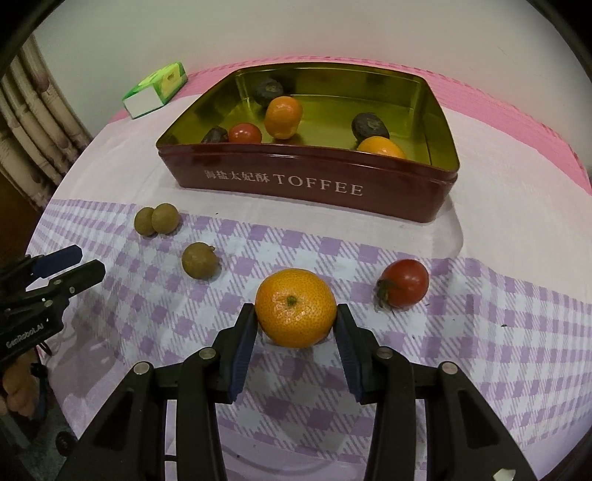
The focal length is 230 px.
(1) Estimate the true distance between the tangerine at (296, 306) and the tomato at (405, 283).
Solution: It comes to 5.8 cm.
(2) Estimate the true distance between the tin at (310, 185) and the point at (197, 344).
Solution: It comes to 12.9 cm.
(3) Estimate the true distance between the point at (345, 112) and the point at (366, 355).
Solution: It comes to 24.2 cm.
